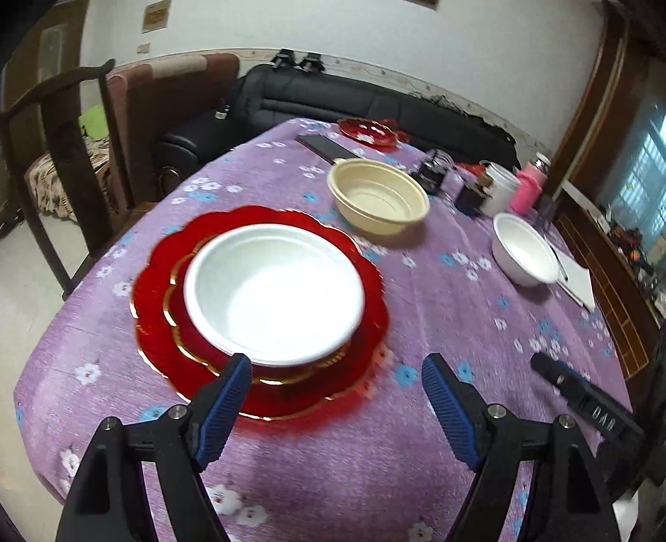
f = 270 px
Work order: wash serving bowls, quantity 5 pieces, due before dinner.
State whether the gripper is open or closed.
Open
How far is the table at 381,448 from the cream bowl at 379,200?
Approximately 34.6 centimeters.
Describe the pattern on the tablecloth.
Small white and blue flowers
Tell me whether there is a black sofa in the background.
Yes, there is a black sofa behind the table.
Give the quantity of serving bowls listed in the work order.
5 pieces
